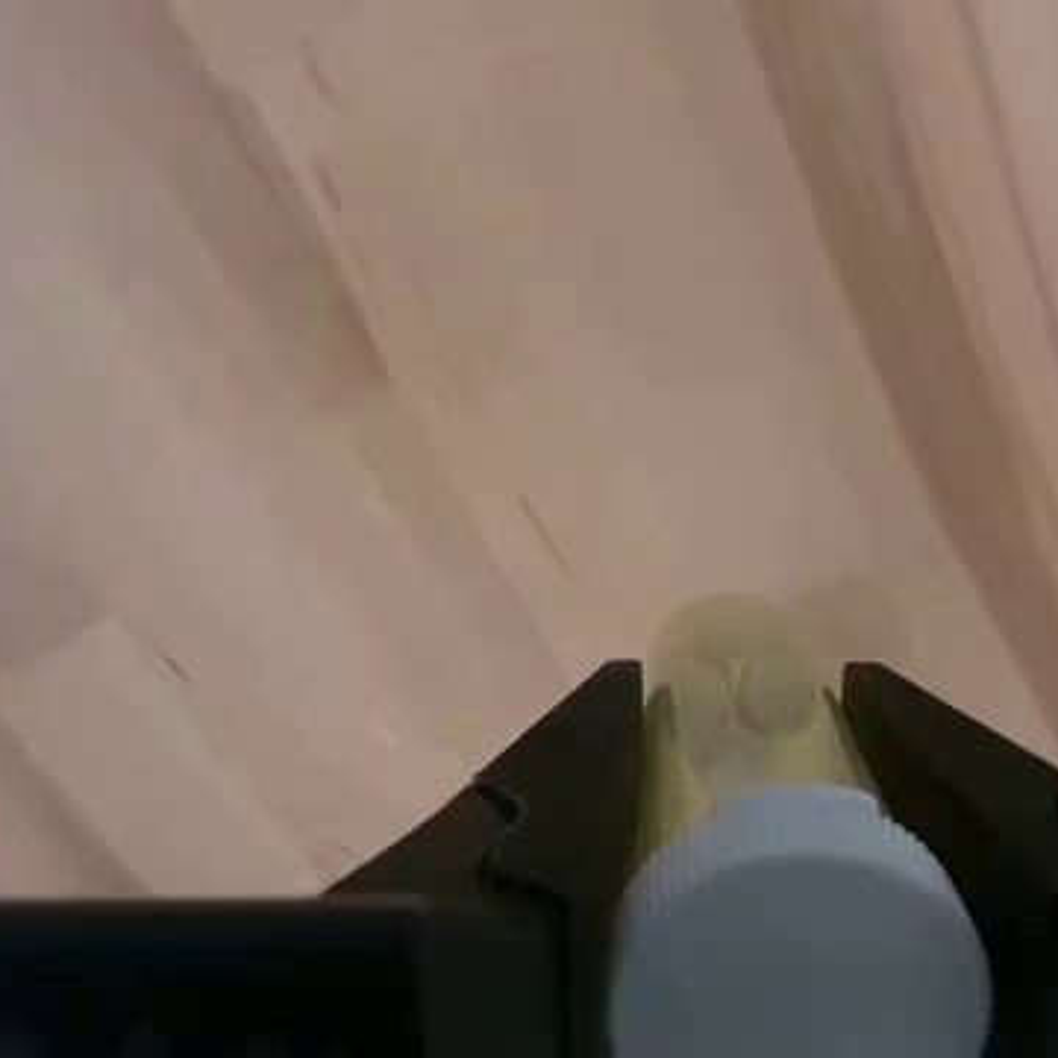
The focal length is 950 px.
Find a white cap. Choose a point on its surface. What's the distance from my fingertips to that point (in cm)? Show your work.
Where the fingertips would meet: at (760, 692), depth ~ 10.9 cm
White cap: at (797, 936), depth ~ 6.1 cm
Forward = object depth - fingertip depth = 6.1 - 10.9 = -4.8 cm
Right of the fingertips ~ -0.2 cm
Down from the fingertips ~ 0.8 cm
Straight-line distance = sqrt(forward**2 + right**2 + down**2) = sqrt((-4.8)**2 + (-0.2)**2 + 0.8**2) = 4.9 cm
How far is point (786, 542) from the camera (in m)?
0.265
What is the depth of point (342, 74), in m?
0.208
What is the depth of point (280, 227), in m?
0.217
